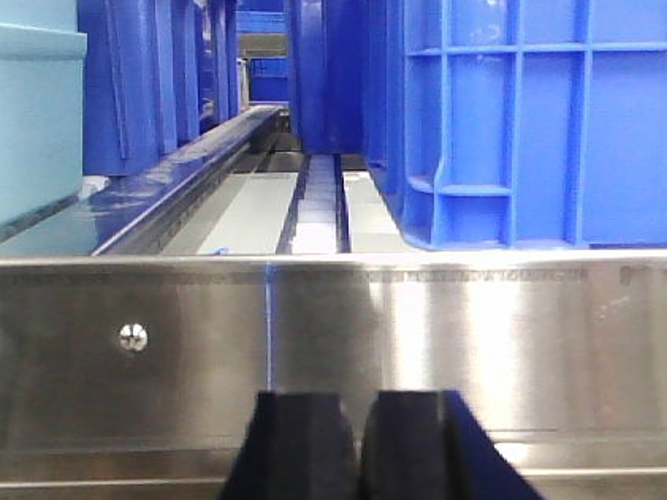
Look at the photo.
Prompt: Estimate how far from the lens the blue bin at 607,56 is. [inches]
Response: About 11.9 in

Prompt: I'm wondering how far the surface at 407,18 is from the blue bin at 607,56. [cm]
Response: About 8.4 cm

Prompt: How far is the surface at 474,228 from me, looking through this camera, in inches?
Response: About 12.6 in

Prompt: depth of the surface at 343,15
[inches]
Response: About 27.7 in

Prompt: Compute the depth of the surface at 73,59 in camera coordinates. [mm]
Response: About 485 mm

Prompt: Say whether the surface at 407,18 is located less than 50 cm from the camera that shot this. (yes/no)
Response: Yes

